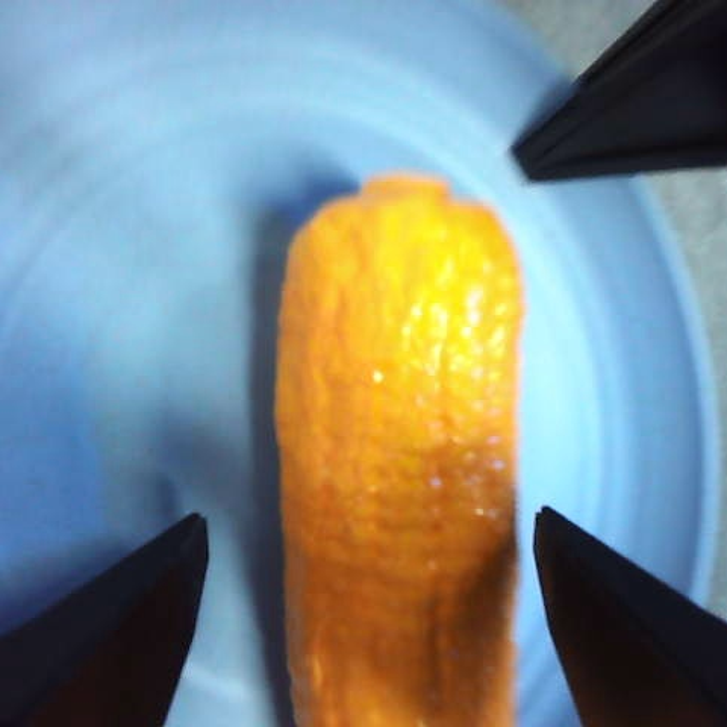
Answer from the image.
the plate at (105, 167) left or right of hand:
left
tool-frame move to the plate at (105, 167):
left 2.1 inches, then up 2.4 inches, then forward 1.3 inches
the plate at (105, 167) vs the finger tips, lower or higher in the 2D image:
higher
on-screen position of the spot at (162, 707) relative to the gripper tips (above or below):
below
